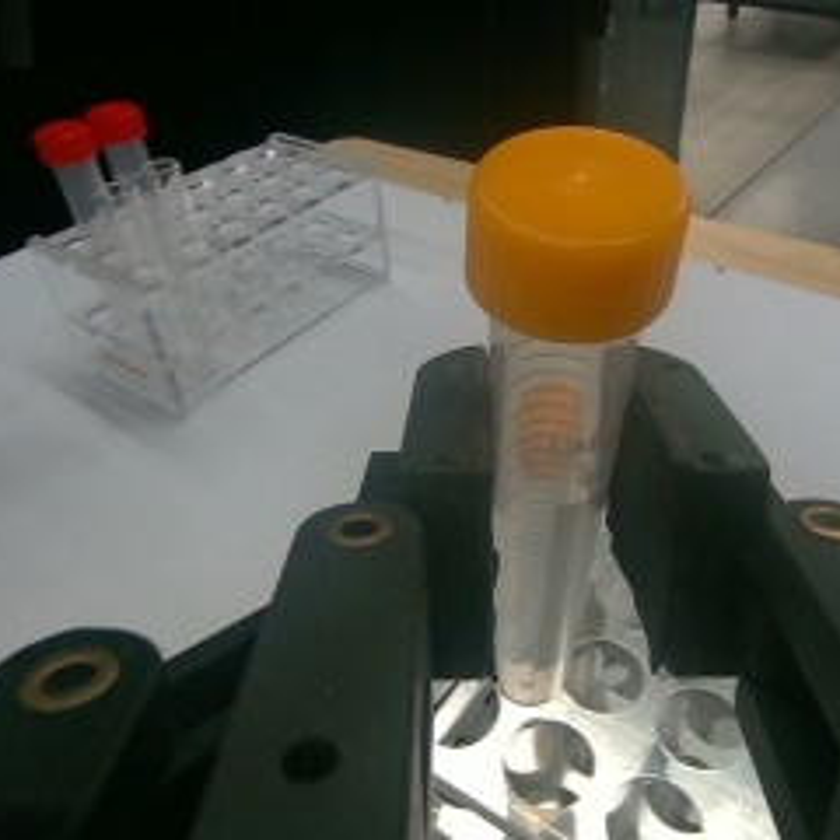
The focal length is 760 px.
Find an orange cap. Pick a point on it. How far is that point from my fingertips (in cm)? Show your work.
Where the fingertips would meet: at (556, 478), depth ≈ 11.2 cm
Orange cap: at (575, 201), depth ≈ 6.7 cm
Forward = object depth − fingertip depth = 6.7 − 11.2 = -4.5 cm
Right of the fingertips ≈ -0.2 cm
Down from the fingertips ≈ -2.8 cm
Total distance = √(forward² + right² + down²) = √((-4.5)² + (-0.2)² + (-2.8)²) = 5.3 cm
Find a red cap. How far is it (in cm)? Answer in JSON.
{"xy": [68, 148], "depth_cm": 29.7}
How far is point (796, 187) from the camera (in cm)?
213.9
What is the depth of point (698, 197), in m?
2.097
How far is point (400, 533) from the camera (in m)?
0.073
